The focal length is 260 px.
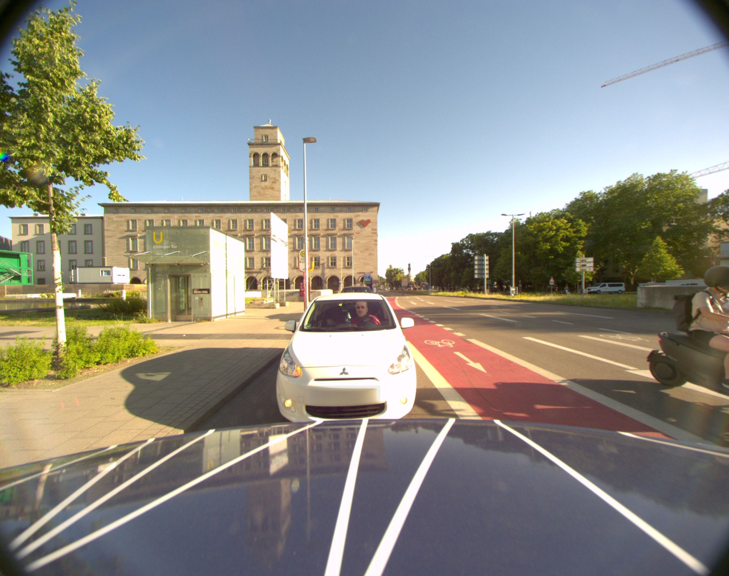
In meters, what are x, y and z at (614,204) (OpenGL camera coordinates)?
(54.08, 18.68, -55.75)

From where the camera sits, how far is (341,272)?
184ft

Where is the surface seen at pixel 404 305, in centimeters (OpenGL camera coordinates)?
(335, -129, -2194)

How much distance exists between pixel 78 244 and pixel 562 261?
104m

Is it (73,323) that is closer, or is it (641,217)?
(73,323)

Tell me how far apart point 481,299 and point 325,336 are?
985 inches

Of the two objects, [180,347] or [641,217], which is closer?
[180,347]

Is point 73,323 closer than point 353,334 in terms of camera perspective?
No

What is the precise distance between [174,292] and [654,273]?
43.0 meters

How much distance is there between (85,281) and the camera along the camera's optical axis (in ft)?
145

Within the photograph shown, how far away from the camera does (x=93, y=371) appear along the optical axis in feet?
15.9

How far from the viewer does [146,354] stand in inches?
223

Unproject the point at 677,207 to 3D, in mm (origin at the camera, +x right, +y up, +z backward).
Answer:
(62376, 16625, -51220)

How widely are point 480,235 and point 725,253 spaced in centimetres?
4260

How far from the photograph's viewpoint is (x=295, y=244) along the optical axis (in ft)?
183

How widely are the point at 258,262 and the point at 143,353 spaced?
53.8 metres

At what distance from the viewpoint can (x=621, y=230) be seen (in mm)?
51412

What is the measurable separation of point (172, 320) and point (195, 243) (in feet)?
11.9

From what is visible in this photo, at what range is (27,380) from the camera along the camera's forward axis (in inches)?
158

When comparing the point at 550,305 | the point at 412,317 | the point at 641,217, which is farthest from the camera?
the point at 641,217

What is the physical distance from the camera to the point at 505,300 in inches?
926

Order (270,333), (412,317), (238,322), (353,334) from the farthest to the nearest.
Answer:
(412,317) → (238,322) → (270,333) → (353,334)

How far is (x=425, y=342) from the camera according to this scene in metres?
7.65
